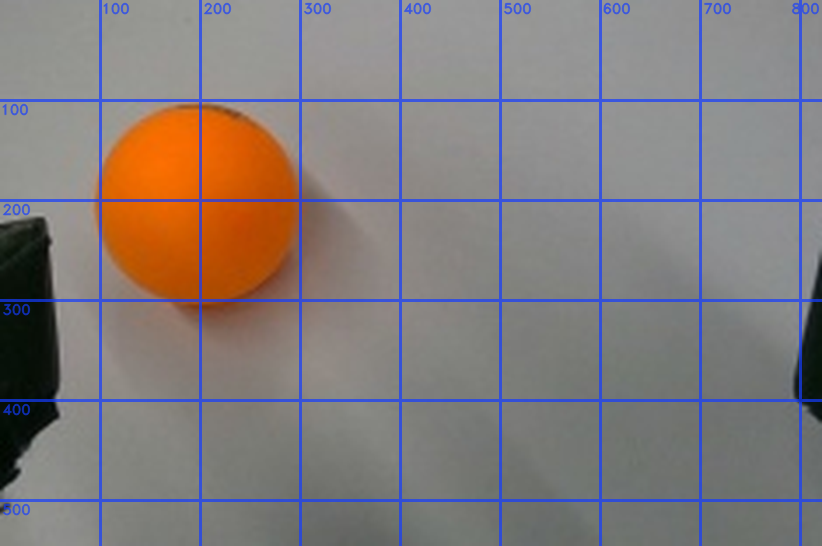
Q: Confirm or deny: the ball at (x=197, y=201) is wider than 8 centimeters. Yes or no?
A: no
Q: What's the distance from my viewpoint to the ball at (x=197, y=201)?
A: 13.8 centimeters
